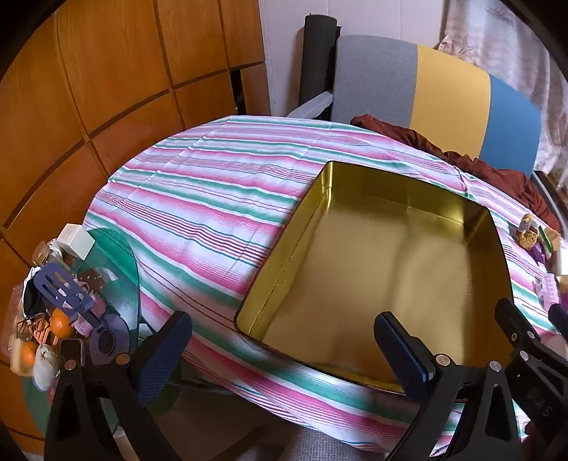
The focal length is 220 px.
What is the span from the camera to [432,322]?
0.19 meters

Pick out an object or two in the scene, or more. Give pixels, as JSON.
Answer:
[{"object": "green glass side table", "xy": [117, 270]}]

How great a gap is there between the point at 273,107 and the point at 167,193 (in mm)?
1246

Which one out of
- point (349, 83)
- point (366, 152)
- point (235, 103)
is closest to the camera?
point (366, 152)

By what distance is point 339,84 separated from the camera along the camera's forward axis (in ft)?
2.55

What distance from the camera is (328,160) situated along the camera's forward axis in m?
0.40

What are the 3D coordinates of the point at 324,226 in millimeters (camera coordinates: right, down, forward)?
(57, -30, 289)

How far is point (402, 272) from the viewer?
9.18 inches

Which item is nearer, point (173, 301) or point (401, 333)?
point (401, 333)

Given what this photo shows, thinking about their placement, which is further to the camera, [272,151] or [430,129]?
[430,129]

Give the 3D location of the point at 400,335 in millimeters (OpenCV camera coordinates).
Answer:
(52, 38, 80)

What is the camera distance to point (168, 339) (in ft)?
0.26

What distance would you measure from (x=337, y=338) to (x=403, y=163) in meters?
0.36

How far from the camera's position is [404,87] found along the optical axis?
63.8 centimetres

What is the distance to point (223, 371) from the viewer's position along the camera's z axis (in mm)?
187

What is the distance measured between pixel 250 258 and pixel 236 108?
3.507 ft

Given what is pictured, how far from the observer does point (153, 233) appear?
0.31m

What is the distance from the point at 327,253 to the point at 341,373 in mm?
140
